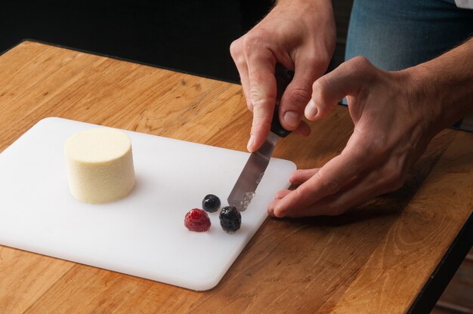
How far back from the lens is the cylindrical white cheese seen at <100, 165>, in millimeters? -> About 868 millimeters
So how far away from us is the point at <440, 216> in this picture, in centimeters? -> About 87.4 centimeters
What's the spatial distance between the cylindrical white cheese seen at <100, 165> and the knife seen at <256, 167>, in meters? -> About 0.129 meters
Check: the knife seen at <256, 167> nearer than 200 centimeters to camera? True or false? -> True
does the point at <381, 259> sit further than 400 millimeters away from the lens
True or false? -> True
